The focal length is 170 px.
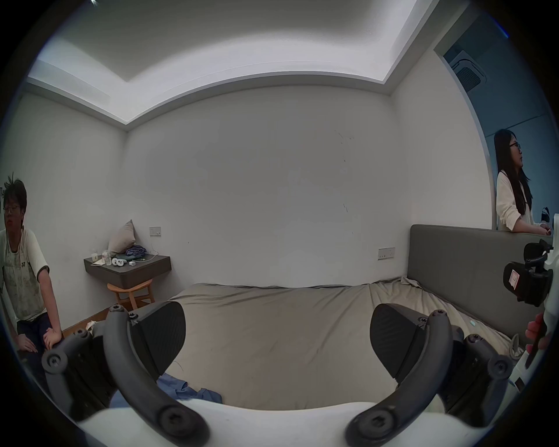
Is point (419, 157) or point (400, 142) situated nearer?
point (419, 157)

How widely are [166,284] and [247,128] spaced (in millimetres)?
1726

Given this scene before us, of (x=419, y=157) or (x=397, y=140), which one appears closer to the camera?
(x=419, y=157)

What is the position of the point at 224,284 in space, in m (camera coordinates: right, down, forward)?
(-0.486, 0.534, 1.346)

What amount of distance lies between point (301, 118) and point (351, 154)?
0.532m

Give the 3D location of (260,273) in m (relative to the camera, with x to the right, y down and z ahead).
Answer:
(-0.159, 0.403, 1.317)

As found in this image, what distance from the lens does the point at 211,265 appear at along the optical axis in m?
1.346

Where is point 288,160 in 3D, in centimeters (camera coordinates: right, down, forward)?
(7.3, -50.9, 125.9)

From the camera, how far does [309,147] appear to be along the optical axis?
1.241m

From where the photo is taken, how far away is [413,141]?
102.6 centimetres

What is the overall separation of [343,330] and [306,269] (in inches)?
24.70

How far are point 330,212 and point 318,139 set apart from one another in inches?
24.33

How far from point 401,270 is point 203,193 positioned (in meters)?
1.906

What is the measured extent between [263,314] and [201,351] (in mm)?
451

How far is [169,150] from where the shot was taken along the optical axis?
1335 millimetres

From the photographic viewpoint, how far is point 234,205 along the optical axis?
1.308 m

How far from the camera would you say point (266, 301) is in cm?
107.5

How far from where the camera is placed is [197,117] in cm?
129.5

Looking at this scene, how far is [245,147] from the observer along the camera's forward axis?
4.199 feet

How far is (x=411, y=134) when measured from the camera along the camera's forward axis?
1.028 meters
